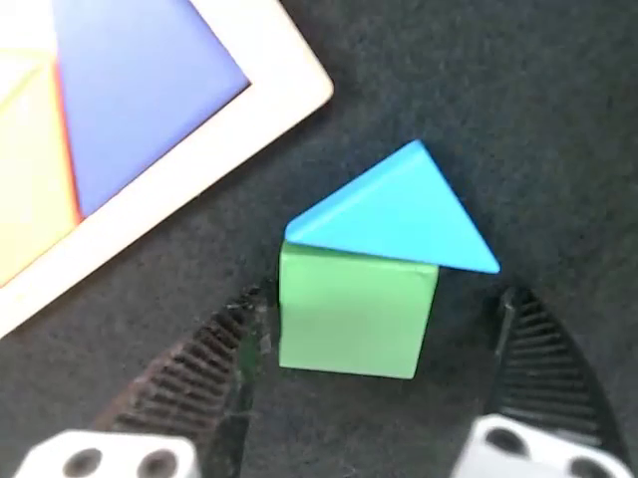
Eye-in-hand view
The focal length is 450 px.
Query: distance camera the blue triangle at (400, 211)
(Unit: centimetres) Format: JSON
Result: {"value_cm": 10}
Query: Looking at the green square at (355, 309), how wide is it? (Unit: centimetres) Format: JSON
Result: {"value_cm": 4}
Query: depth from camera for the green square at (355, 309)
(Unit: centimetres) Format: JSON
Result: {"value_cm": 11}
